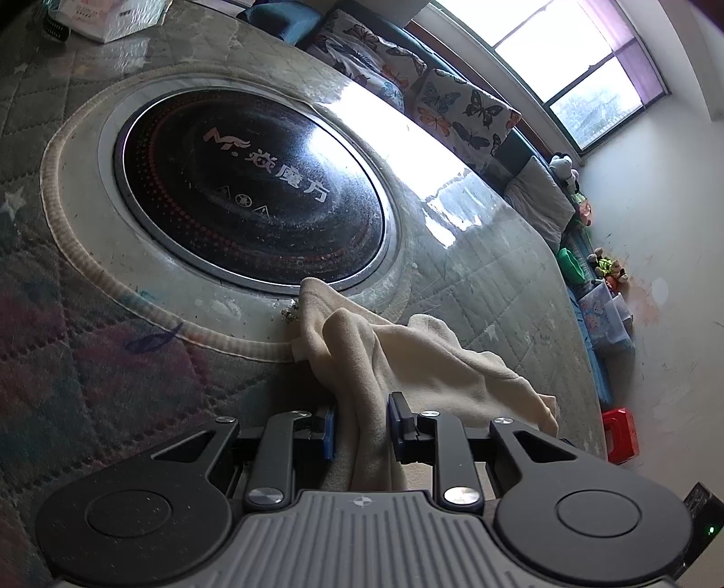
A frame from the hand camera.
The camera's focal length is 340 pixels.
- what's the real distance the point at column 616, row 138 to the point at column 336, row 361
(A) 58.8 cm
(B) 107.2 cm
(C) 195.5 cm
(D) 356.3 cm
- (D) 356.3 cm
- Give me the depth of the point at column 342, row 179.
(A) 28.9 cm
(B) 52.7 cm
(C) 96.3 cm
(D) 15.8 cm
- (A) 28.9 cm
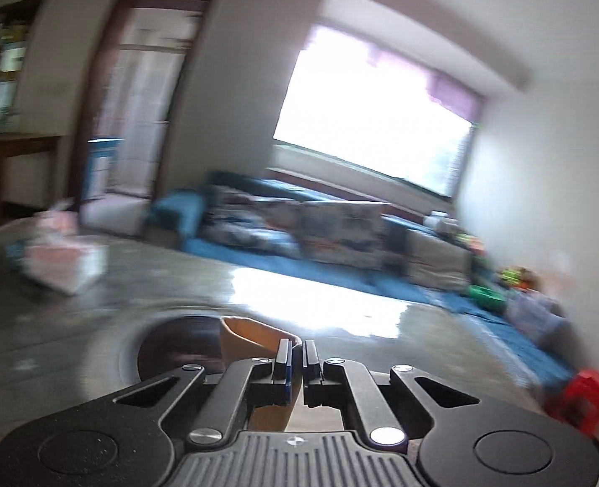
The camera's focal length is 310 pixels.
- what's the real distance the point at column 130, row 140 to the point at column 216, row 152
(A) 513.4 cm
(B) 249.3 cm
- (B) 249.3 cm
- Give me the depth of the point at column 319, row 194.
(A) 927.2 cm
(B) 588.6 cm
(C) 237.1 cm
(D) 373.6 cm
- (C) 237.1 cm
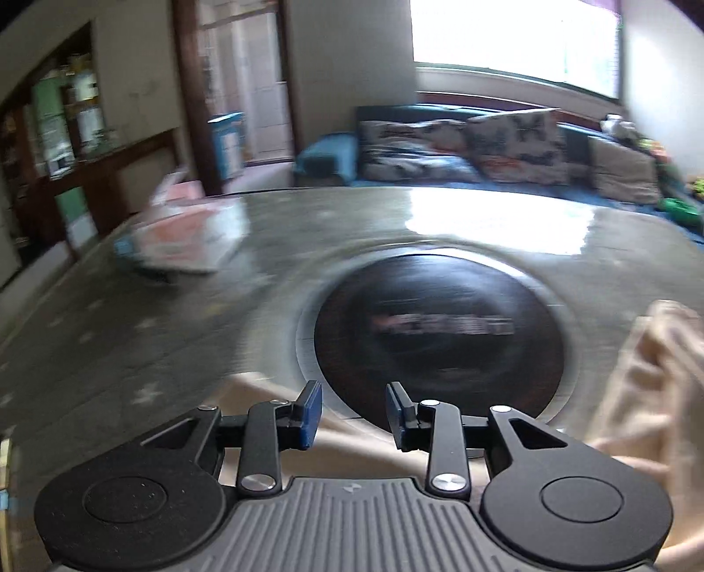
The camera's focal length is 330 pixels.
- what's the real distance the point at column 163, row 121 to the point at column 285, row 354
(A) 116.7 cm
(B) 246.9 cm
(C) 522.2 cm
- (B) 246.9 cm
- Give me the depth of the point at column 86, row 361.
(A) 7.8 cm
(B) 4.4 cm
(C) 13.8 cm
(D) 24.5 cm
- (D) 24.5 cm
